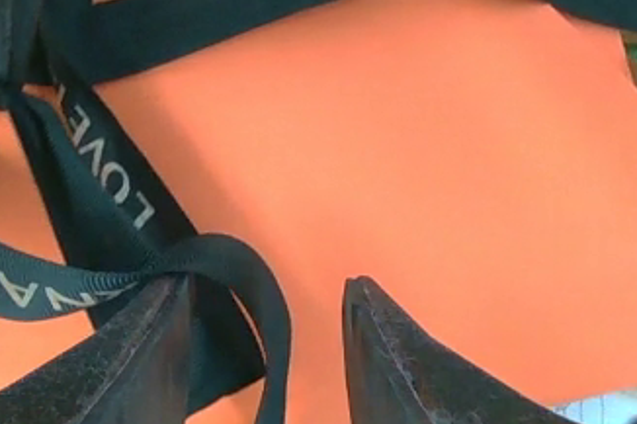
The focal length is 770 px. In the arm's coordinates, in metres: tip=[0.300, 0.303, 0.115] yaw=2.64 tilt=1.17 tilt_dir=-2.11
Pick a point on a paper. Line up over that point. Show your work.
Paper: pixel (430, 157)
Spot straight below the gripper: (254, 318)
Gap right in the image: about 0.054 m
Gap up in the image: about 0.053 m
Image right, in the arm's axes = (cos(yaw), sin(yaw)) = (cos(2.64), sin(2.64)) = (-0.877, 0.481)
Image up, in the arm's axes = (-sin(yaw), cos(yaw)) = (-0.481, -0.877)
Move = gap right * image right + gap up * image up = 0.054 * (-0.877, 0.481) + 0.053 * (-0.481, -0.877) = (-0.073, -0.021) m
New position = tip + move = (0.300, 0.303) + (-0.073, -0.021) = (0.227, 0.282) m
Distance to move = sqrt((-0.073)^2 + (-0.021)^2) = 0.076 m
Lined up before moving (within 0.02 m)? 0.076 >= 0.02, so no
